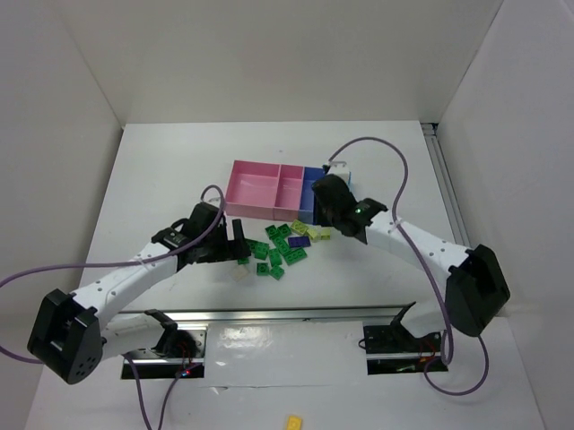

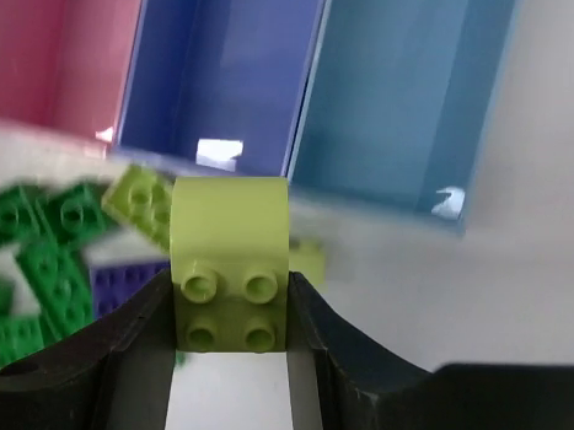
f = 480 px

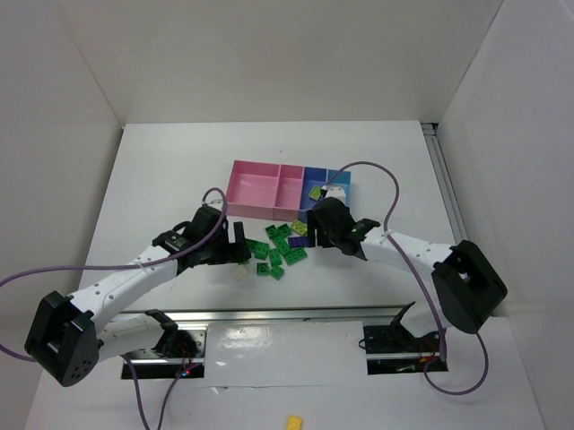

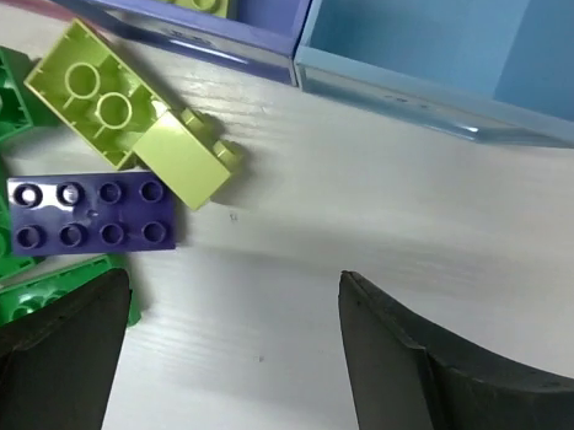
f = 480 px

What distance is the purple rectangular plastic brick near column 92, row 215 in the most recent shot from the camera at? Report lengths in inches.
7.3
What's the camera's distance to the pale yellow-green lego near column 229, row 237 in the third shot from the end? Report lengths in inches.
5.1
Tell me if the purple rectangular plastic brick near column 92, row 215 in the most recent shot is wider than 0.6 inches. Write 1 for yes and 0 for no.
1
